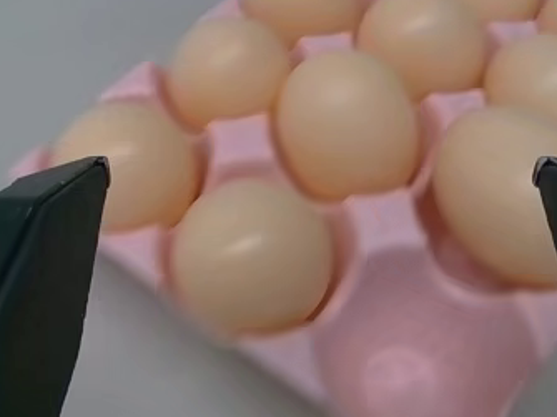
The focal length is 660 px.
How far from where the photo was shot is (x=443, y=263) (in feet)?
0.538

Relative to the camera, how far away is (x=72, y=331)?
0.284 ft

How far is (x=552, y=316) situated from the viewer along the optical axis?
146mm

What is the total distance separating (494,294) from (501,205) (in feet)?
0.069

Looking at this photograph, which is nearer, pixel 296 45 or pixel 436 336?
pixel 436 336

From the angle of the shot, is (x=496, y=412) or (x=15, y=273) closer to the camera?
(x=15, y=273)

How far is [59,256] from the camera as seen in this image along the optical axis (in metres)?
0.081

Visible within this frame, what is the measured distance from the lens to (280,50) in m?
0.186

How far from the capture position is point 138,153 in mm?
158

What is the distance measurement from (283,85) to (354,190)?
3.5 cm

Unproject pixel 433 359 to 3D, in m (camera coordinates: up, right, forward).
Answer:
(-0.035, 0.036, 0.157)

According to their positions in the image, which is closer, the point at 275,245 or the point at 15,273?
the point at 15,273

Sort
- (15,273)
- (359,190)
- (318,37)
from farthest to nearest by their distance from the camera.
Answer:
(318,37), (359,190), (15,273)

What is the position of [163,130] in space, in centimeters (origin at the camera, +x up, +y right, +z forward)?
(2.0, -2.9, 16.4)

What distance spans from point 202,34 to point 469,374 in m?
0.115

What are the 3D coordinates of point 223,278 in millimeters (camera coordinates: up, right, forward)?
(-15, -12, 142)

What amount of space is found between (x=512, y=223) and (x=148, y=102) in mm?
102

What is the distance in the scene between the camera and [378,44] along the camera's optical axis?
192mm

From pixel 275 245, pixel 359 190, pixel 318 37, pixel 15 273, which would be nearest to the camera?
pixel 15 273

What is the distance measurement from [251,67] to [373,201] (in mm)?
51

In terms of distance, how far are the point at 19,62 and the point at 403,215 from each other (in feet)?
0.528

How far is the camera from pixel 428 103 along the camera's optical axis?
0.183 metres

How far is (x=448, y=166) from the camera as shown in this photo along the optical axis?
0.160 metres
